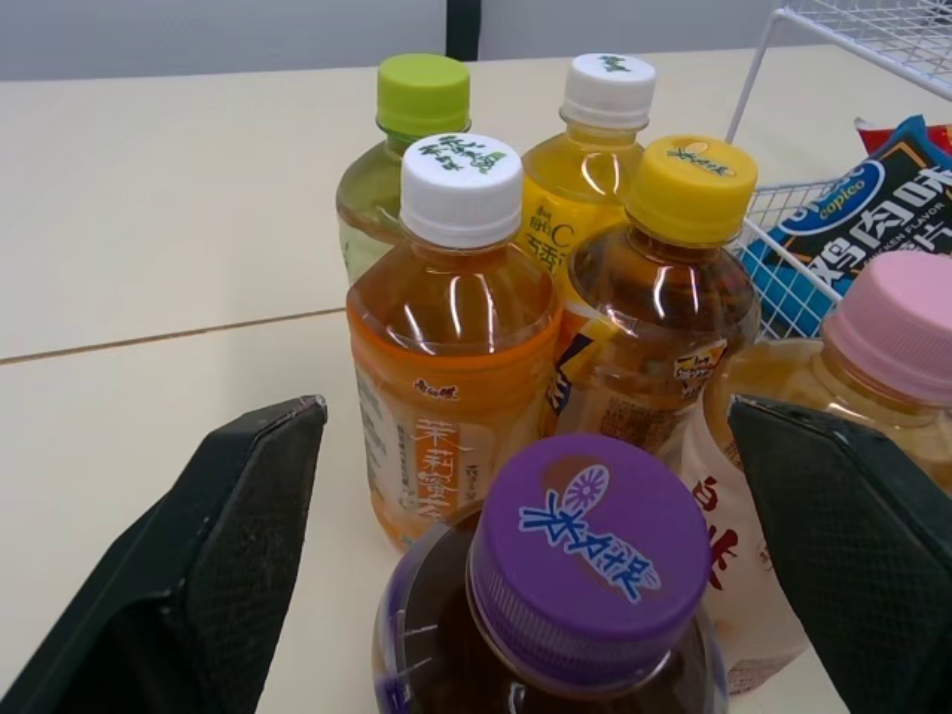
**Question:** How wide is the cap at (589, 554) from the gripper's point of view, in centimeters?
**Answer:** 2.9 cm.

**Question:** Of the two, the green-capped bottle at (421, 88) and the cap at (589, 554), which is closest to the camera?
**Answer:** The cap.

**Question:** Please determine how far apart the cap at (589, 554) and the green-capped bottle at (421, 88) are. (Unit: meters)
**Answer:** 0.152 m.

